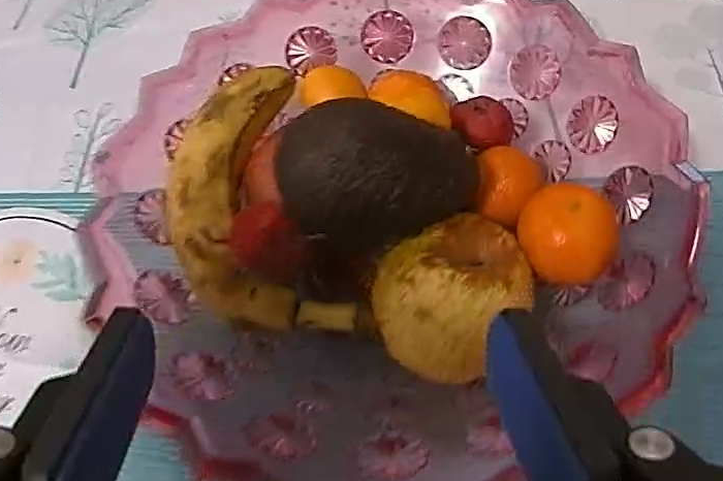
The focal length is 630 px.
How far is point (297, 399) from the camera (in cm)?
25.1
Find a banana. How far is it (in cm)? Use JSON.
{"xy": [211, 156], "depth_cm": 28.9}
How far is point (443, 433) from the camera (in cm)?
22.7
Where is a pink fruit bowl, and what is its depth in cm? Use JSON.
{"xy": [308, 417], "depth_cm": 24.0}
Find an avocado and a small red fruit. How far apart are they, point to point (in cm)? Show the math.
Avocado: at (366, 174), depth ≈ 23.6 cm
Small red fruit: at (268, 245), depth ≈ 25.2 cm
Offset in the image plane ≈ 4.8 cm
Depth offset = 25.2 - 23.6 = 1.6 cm
Total distance = √(offset in the image plane² + depth offset²) = √(4.8² + 1.6²) = 5.1 cm
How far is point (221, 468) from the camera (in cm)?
19.9
